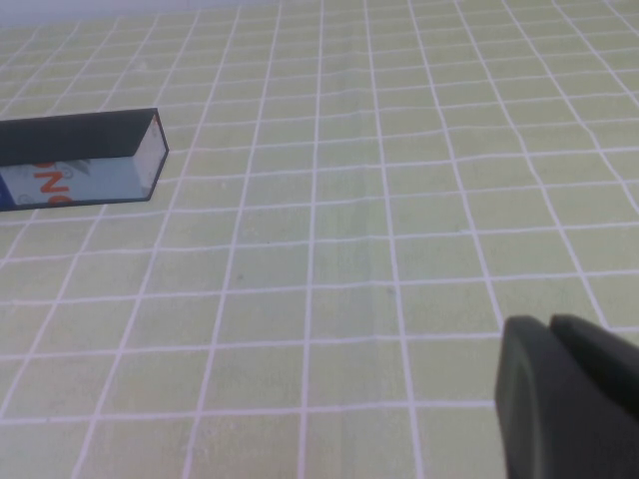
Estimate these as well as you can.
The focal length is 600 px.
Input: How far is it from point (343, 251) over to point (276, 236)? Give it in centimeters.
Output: 4.6cm
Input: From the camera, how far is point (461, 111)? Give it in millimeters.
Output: 457mm
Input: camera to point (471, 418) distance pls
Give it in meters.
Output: 0.257m
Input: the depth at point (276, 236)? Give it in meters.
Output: 0.368m
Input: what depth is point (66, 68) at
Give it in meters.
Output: 0.622m
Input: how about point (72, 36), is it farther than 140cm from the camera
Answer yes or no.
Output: No
